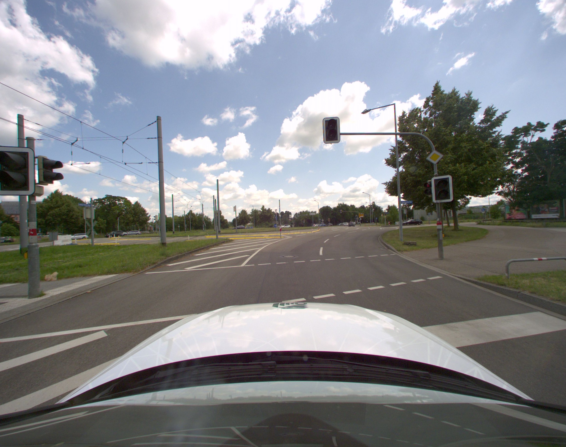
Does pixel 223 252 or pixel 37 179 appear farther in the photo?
pixel 223 252

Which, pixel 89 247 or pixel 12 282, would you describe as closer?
pixel 12 282

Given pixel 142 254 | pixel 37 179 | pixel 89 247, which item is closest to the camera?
pixel 37 179

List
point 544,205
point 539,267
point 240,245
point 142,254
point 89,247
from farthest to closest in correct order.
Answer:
point 544,205
point 89,247
point 240,245
point 142,254
point 539,267

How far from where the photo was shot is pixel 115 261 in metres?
8.42

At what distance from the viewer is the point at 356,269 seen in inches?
266

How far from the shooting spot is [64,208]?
5101cm

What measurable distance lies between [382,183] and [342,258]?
536 inches

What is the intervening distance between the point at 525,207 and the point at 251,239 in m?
46.3

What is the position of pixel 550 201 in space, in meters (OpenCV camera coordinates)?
(40.45, -3.20, 32.48)

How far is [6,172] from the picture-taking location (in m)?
4.41

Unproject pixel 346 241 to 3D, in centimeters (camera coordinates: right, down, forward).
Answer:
(468, 145, 1653)

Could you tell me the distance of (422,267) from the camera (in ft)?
23.1

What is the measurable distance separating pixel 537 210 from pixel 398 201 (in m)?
38.4

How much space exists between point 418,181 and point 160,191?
18.2 metres

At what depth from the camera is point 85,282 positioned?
5742 mm

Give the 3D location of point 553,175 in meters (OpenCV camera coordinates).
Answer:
(39.50, -6.85, 31.37)

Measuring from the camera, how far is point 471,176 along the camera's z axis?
14276 mm

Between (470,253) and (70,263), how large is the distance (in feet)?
54.8

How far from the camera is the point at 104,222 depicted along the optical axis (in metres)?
62.5

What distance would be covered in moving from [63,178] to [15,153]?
812mm

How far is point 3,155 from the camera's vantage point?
14.0 ft
